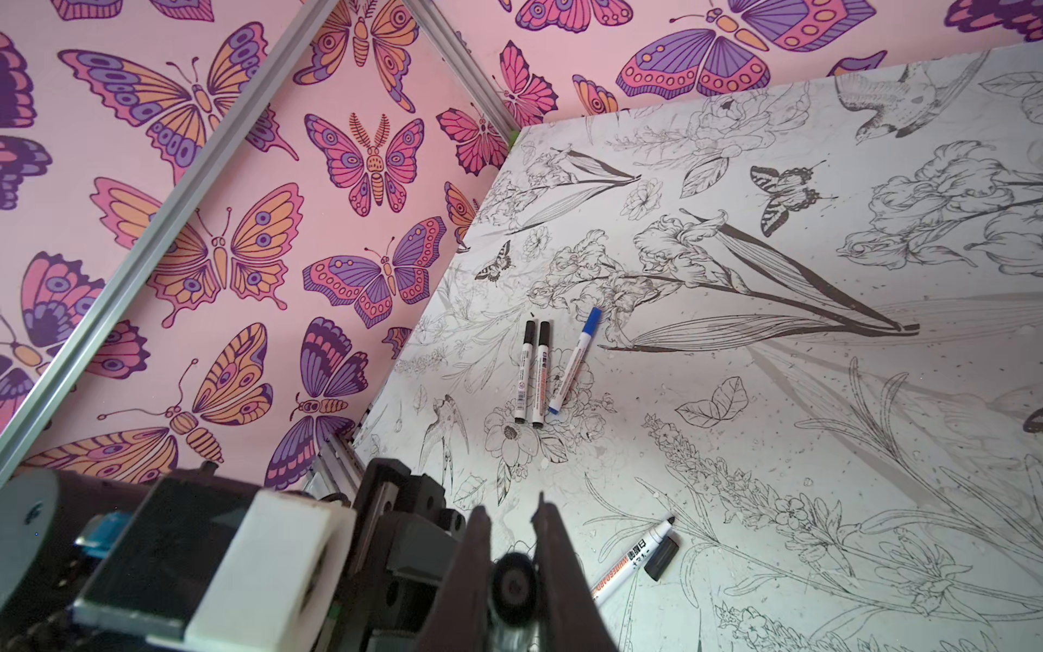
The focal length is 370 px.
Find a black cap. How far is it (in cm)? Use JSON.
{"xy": [664, 553], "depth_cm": 32.1}
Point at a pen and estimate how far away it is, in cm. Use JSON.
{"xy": [595, 311], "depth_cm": 47.0}
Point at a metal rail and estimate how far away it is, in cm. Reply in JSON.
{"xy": [226, 143], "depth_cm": 51.8}
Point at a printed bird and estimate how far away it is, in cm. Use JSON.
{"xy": [907, 102], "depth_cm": 36.4}
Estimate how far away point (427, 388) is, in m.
0.624
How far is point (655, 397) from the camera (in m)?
0.391
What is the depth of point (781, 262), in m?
0.372
